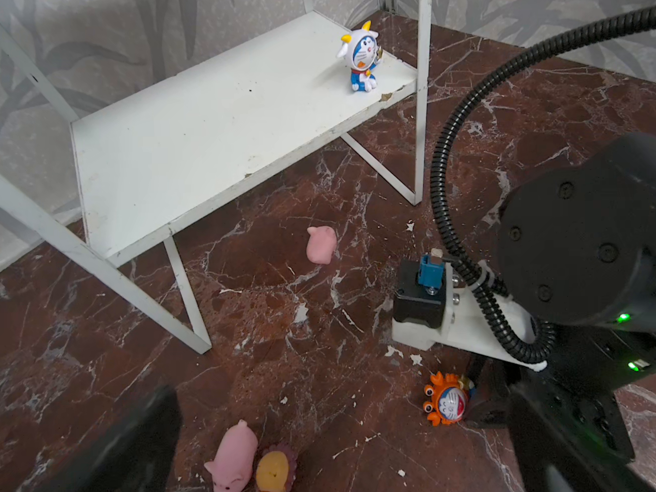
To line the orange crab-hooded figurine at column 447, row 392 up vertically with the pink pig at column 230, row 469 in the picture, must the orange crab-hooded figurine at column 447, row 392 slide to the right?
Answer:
no
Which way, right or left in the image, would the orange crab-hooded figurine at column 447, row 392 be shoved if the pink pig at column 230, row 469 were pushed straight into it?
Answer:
right
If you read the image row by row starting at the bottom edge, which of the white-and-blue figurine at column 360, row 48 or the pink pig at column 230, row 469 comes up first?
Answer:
the pink pig
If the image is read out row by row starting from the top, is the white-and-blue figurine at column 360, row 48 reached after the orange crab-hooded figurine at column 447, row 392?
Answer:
no
